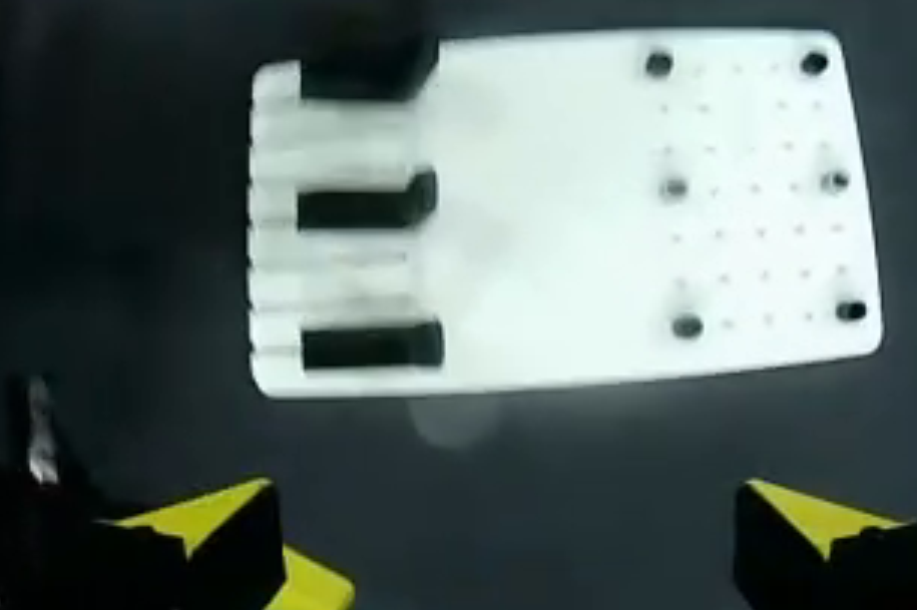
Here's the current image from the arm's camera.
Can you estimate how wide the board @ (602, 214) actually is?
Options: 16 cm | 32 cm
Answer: 16 cm
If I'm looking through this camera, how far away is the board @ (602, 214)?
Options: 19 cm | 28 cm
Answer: 28 cm
